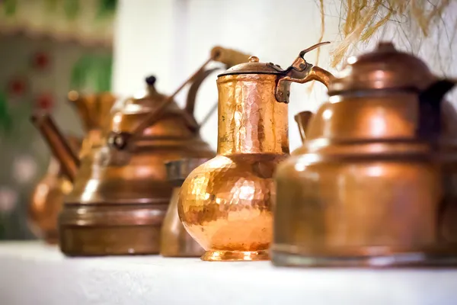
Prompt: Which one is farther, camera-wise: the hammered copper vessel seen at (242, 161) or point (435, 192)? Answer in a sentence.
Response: The hammered copper vessel seen at (242, 161) is the more distant one.

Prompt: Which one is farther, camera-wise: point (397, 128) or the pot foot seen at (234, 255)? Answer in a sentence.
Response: The pot foot seen at (234, 255) is the more distant one.

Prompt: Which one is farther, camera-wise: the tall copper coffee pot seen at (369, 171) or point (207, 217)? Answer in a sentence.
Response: Point (207, 217) is the more distant one.

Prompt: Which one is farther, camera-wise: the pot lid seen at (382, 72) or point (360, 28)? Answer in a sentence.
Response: Point (360, 28) is the more distant one.

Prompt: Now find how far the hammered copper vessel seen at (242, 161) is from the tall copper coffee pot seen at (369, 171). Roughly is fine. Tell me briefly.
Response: Around 27 centimeters, point to point.

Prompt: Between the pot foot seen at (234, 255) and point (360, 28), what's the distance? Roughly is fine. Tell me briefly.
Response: Roughly 31 centimeters.

